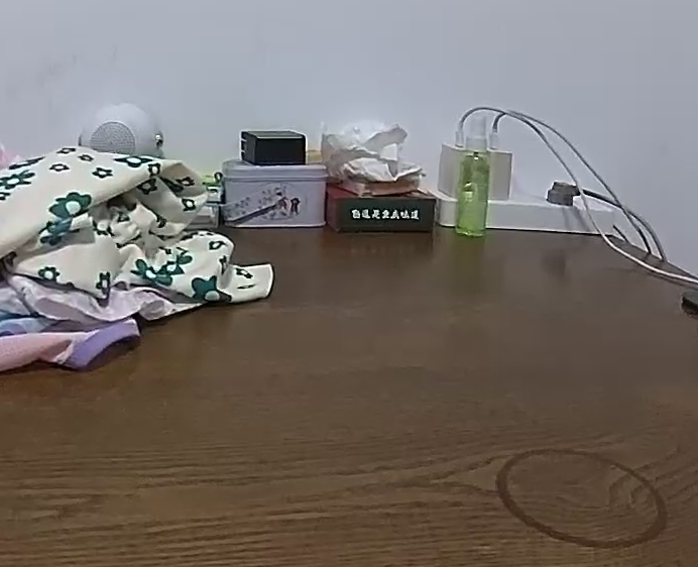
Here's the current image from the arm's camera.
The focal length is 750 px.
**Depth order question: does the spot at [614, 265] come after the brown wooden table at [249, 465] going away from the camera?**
yes

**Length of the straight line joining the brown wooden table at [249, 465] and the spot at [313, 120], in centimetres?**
56.9 cm

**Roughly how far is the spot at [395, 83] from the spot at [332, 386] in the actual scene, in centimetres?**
51.5 cm

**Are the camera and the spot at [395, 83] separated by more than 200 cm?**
no

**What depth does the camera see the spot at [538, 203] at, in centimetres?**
83.4 cm

